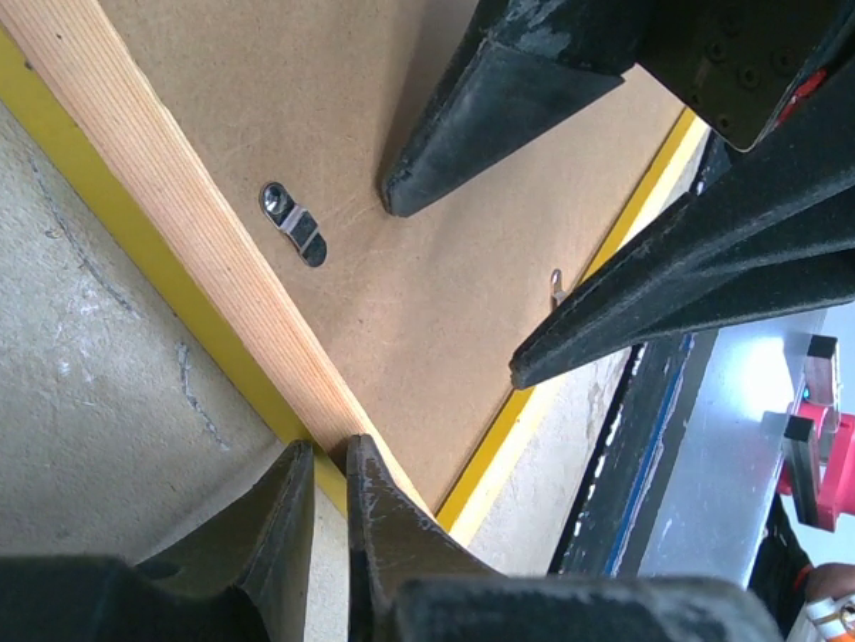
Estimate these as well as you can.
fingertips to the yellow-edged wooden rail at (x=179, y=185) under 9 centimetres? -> Yes
